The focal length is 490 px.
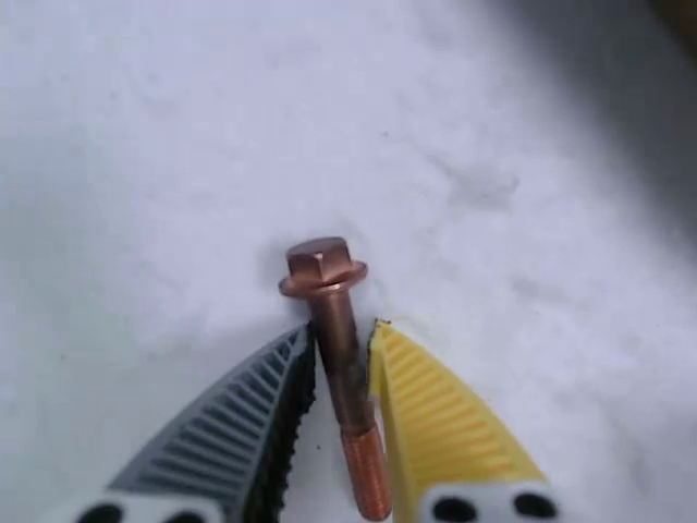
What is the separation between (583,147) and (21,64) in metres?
0.142

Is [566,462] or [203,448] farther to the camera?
[566,462]

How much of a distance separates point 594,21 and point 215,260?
10.9 cm

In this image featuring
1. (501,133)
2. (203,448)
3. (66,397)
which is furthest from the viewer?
(66,397)

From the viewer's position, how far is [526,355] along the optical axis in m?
0.129

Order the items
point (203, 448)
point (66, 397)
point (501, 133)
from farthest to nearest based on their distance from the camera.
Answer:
point (66, 397) > point (501, 133) > point (203, 448)

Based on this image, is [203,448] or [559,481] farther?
[559,481]

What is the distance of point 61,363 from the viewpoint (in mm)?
140

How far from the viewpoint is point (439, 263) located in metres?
0.127

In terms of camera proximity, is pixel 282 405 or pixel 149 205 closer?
pixel 282 405

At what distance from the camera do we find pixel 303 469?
140 mm

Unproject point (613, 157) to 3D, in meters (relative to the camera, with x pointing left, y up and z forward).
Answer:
(-0.063, 0.025, 0.119)

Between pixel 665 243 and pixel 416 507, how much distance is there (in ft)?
0.298

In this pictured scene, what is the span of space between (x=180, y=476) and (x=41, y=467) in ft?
0.313

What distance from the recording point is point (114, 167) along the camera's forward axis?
0.129 m

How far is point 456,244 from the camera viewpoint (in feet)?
0.411

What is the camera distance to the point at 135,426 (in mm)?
142

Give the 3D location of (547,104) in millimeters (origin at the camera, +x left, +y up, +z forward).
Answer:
(-47, 38, 118)

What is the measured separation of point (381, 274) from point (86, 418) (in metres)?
0.095

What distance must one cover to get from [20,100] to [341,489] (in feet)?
0.444

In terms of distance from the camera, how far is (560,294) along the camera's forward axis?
0.412ft

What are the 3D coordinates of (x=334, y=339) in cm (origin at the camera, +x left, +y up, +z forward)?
(0.4, -1.9, 11.8)

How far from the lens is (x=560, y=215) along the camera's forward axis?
12.2 centimetres
